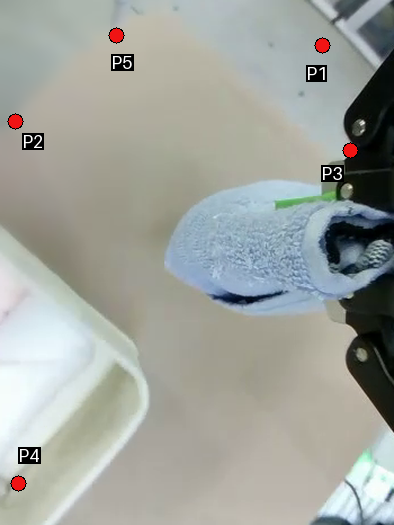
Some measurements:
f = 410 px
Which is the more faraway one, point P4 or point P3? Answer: point P3
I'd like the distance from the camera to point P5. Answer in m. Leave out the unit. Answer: 0.42
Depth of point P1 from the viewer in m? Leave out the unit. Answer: 1.59
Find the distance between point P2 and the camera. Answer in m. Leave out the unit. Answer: 0.39
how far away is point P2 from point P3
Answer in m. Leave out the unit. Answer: 1.49
